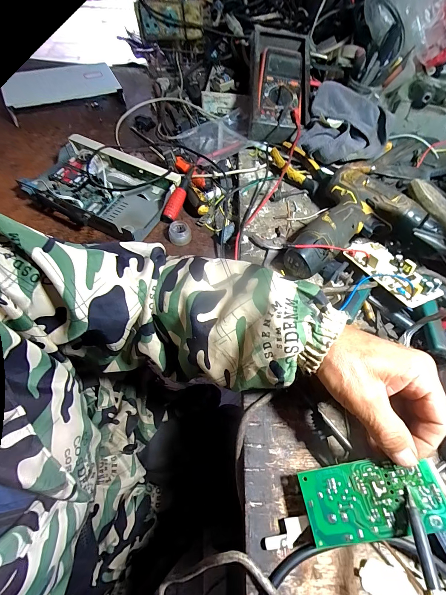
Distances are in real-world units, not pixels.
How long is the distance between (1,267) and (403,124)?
0.665 metres

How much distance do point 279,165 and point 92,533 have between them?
0.637 m

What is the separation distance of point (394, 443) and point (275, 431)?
11.1cm

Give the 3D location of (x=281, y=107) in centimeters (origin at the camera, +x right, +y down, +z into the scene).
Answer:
(10.6, -34.2, 49.5)

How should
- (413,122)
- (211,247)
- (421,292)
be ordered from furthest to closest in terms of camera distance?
(413,122) > (211,247) > (421,292)

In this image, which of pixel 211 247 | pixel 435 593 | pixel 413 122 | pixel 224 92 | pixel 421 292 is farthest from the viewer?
pixel 224 92

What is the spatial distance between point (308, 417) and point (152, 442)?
28.9cm

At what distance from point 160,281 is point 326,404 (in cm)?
23.0

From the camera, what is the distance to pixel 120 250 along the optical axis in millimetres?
339

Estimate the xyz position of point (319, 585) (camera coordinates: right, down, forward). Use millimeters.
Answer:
(79, 238, 226)

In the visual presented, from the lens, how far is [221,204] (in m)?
0.477

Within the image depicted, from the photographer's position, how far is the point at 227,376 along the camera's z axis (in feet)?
0.931

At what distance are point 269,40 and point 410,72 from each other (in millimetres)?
260

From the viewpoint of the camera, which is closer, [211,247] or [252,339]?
[252,339]

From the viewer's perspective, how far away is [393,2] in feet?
1.526

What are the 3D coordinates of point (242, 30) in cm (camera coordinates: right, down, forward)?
(4.1, -54.9, 56.4)

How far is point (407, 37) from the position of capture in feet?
1.549

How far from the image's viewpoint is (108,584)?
0.422 meters

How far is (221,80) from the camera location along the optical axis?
563 mm

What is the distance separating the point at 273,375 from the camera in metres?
0.240

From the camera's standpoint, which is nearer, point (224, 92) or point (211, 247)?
point (211, 247)

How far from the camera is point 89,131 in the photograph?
52.9 centimetres

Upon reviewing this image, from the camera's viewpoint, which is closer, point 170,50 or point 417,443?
point 417,443
